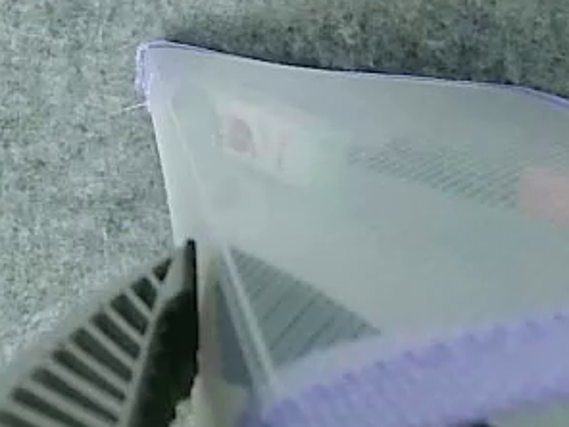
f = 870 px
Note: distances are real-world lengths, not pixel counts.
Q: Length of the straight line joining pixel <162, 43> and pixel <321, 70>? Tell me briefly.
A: Somewhere around 5.5 cm.
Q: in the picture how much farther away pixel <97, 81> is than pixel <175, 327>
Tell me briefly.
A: Looks like 16.1 cm.
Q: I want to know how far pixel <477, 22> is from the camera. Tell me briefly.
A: Around 29.4 cm.
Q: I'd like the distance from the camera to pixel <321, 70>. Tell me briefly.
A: Close to 29.0 cm.
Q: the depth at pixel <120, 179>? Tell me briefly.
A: Roughly 28.7 cm.
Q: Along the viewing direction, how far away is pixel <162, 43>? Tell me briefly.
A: 28.7 cm, roughly.
